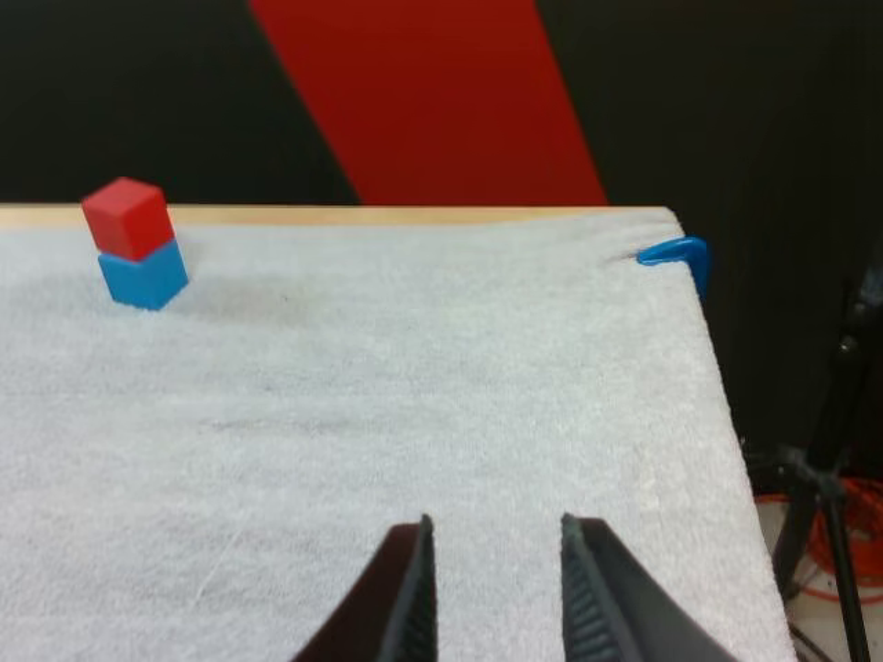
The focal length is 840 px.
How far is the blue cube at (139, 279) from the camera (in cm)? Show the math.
Real size ≈ 5.4 cm
Opposite edges: (108, 286), (183, 270)
Apparent size = √((183 − 108)² + (286 − 270)²) = 77 px
Distance = focal length × real size ÷ apparent size = 840 × 5.4 ÷ 77 = 58.9 cm
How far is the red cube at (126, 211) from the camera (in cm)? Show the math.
Real size ≈ 5.7 cm
Opposite edges: (115, 181), (143, 256)
Apparent size = √((143 − 115)² + (256 − 181)²) = 80 px
Distance = focal length × real size ÷ apparent size = 840 × 5.7 ÷ 80 = 59.9 cm
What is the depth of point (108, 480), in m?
0.500
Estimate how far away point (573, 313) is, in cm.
61.4
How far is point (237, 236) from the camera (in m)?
0.693
